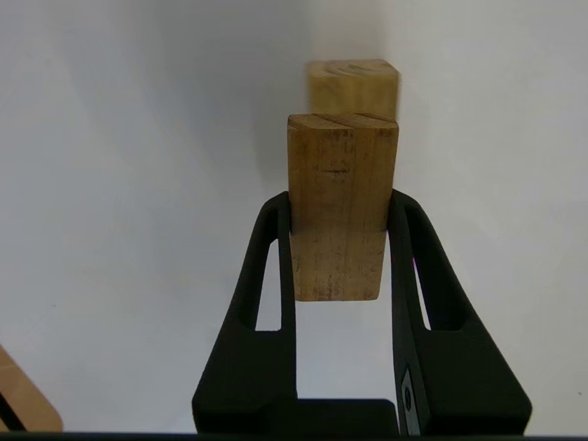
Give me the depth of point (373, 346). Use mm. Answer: 290
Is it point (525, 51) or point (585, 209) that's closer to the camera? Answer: point (525, 51)
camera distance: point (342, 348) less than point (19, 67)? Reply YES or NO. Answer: NO
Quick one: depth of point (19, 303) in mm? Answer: 257
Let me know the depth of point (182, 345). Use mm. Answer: 283
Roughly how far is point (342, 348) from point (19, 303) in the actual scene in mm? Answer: 219
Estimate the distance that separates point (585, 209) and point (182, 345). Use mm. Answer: 286
